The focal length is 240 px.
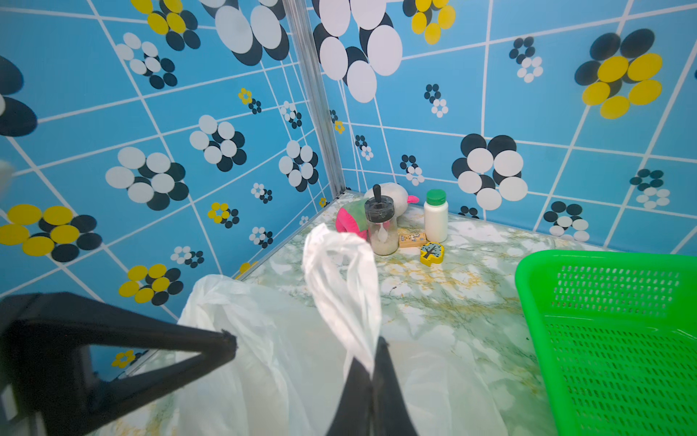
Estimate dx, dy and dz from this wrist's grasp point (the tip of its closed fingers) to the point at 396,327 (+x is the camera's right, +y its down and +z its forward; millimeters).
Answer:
(58, 124, 304)

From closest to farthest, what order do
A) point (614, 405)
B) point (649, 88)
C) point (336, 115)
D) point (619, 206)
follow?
point (614, 405) → point (649, 88) → point (619, 206) → point (336, 115)

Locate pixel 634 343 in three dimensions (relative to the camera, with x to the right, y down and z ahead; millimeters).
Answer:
(363, 163, 323)

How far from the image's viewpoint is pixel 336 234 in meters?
0.097

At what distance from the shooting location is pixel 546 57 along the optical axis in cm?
40.8

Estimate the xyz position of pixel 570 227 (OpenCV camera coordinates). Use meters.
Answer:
(0.436, 0.027, 0.507)

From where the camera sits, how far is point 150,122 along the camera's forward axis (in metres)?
0.433

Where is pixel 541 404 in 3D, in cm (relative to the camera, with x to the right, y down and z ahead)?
(21.6, 21.5, 29.2)

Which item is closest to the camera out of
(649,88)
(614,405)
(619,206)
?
(614,405)

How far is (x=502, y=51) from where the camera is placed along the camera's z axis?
43.6 centimetres

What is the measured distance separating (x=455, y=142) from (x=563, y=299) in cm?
34.6

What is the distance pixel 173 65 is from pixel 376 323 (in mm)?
577

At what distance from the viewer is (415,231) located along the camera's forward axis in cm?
58.0

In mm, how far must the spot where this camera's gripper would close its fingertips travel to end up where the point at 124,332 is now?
96

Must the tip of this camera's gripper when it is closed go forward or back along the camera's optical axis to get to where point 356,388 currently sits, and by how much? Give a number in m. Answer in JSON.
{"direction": "back", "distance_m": 0.027}

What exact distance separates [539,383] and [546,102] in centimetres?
42.2

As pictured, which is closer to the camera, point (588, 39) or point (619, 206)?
point (588, 39)

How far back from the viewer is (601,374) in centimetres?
30.2

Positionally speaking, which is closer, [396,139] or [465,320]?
[465,320]

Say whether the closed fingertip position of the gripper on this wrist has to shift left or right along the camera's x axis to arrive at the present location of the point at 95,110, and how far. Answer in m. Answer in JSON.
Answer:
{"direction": "left", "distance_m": 0.414}

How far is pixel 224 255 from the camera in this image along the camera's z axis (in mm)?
596

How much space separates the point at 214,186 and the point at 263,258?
19.1cm

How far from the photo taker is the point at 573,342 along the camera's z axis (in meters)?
0.336

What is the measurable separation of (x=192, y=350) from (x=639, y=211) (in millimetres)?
666

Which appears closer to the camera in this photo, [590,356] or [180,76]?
[590,356]

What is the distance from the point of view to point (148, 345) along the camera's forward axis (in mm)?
106

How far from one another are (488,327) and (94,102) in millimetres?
688
